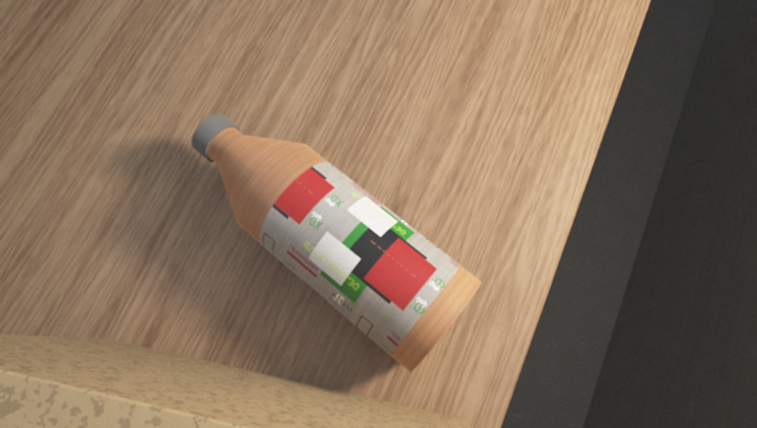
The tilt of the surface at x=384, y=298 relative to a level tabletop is 22 degrees.
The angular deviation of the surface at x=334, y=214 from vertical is 81 degrees.
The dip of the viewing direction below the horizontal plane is 74 degrees.
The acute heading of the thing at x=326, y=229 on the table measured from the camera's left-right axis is 40 degrees.
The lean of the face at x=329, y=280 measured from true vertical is 44 degrees.
